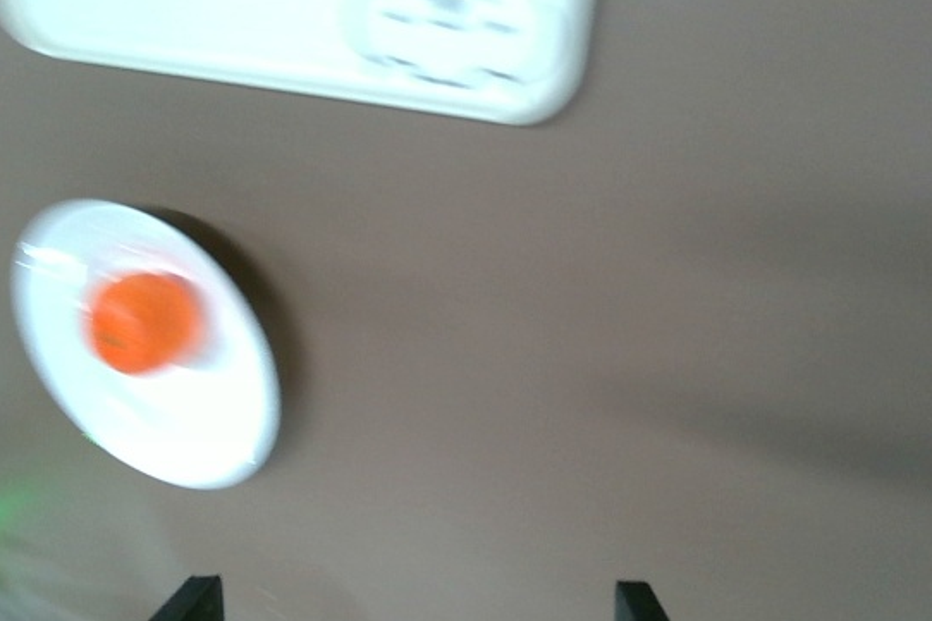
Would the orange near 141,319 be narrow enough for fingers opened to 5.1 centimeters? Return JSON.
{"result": false}
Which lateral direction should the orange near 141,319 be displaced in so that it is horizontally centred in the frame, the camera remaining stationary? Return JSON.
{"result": "right"}
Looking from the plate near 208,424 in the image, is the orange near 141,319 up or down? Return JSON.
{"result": "up"}
